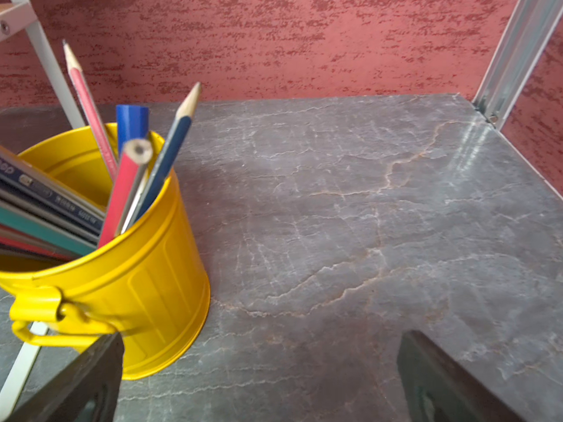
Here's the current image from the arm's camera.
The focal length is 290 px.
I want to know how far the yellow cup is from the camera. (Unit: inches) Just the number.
5.2
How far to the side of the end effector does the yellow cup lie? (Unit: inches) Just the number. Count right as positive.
-2.2
